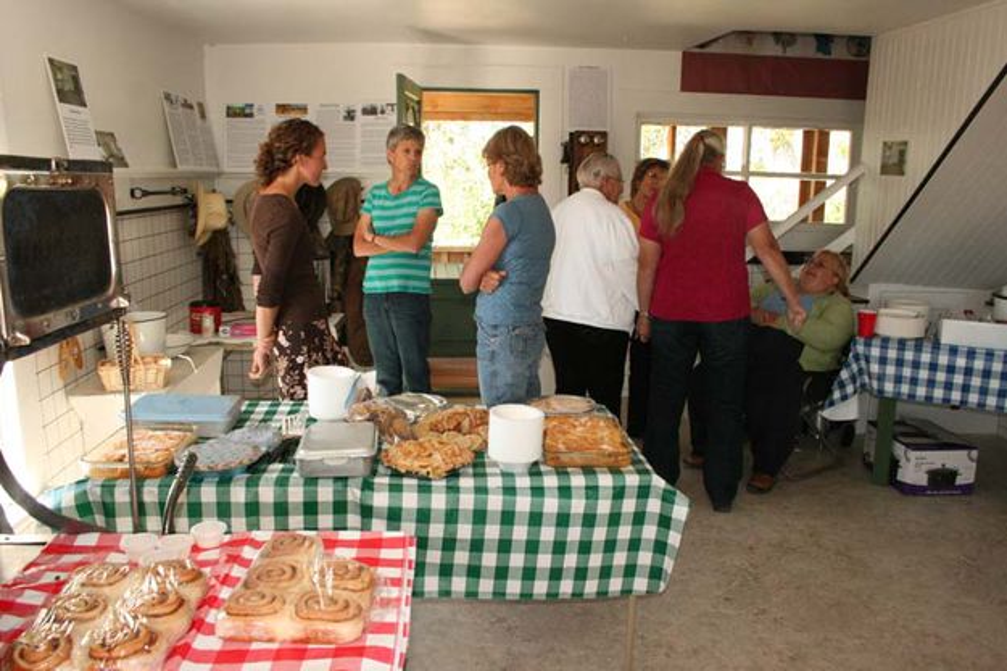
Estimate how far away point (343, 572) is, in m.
1.289
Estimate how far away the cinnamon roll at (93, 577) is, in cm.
126.3
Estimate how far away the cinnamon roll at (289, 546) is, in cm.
138.7
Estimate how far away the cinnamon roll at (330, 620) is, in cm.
117.5
